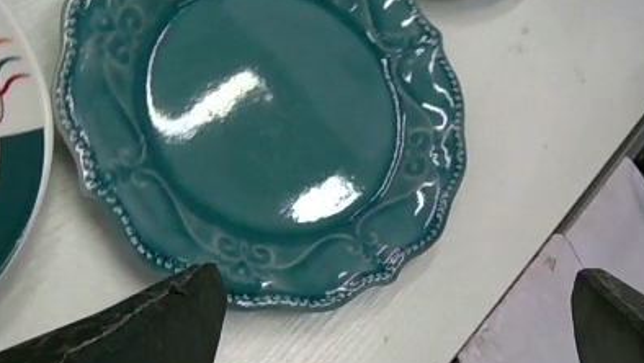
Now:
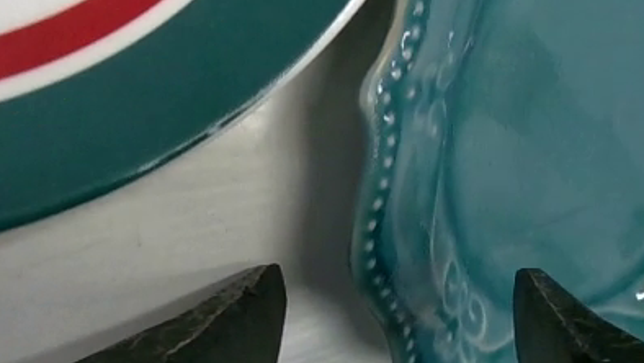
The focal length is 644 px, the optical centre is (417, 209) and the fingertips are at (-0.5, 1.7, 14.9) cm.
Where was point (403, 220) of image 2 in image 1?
[157, 230]
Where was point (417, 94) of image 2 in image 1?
[113, 174]
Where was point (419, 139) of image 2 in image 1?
[133, 192]
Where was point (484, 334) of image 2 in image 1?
[275, 260]
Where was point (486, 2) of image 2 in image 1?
[141, 117]
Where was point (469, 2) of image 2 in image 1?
[117, 123]
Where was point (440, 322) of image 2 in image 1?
[227, 266]
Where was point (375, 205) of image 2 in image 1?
[128, 231]
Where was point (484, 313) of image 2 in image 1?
[272, 251]
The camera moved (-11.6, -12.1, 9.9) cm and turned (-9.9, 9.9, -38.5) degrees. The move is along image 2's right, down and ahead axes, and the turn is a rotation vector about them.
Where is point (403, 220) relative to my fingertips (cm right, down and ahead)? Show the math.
Match in image 1: (157, 230)
Lens distortion: small
With the camera's turn undone = (157, 230) rotated by (9.9, -9.9, 38.5) degrees = (102, -104)
Parallax in y = -104 - 220 = -324 px
Pixels from centre = -104 - 209 = -313 px
Depth = (focal length · move down - pixels from centre · move ahead) / parallax = (644 · (-12.1) - (-313) · 9.9) / (-324) = (-7792.4 - (-3098.7)) / (-324) = -4693.7 / (-324) = 14.5 cm
Right of the camera = (x - centre x) · depth / focal length = (403 - 417) · 14.5 / 644 = -0.3 cm
Down from the camera = (y - centre y) · depth / focal length = (220 - 209) · 14.5 / 644 = 0.2 cm
From the fingertips = (right, down, depth) - fingertips = (-0.3, 0.2, 14.5) - (-0.5, 1.7, 14.9) = (0.2, -1.5, -0.4) cm
Would closing now pinch that exact spot? maybe
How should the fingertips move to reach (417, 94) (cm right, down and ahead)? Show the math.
Match in image 1: (113, 174)
Lens distortion: small
With the camera's turn undone = (113, 174) rotated by (9.9, -9.9, 38.5) degrees = (95, -193)
Parallax in x = 95 - 417 = -322 px
Pixels from centre = 95 - 417 = -322 px
Depth = (focal length · move right - pixels from centre · move ahead) / parallax = (644 · (-11.6) - (-322) · 9.9) / (-322) = (-7470.4 - (-3187.8)) / (-322) = -4282.6 / (-322) = 13.3 cm
Right of the camera = (x - centre x) · depth / focal length = (417 - 417) · 13.3 / 644 = 0.0 cm
Down from the camera = (y - centre y) · depth / focal length = (94 - 209) · 13.3 / 644 = -2.4 cm
From the fingertips = (right, down, depth) - fingertips = (0.0, -2.4, 13.3) - (-0.5, 1.7, 14.9) = (0.5, -4.1, -1.6) cm
Would closing now pinch that exact spot? no
